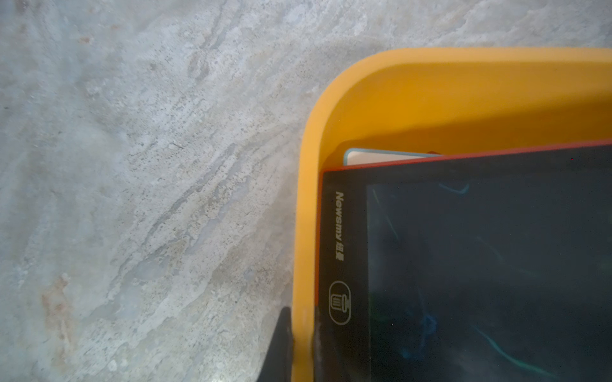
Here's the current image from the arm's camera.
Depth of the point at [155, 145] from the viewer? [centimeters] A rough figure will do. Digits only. 16
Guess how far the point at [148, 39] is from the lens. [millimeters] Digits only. 177
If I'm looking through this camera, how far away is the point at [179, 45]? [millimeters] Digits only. 176
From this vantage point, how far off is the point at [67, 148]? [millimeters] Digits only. 162
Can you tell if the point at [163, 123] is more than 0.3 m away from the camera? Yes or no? No.
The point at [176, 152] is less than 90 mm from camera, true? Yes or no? No.
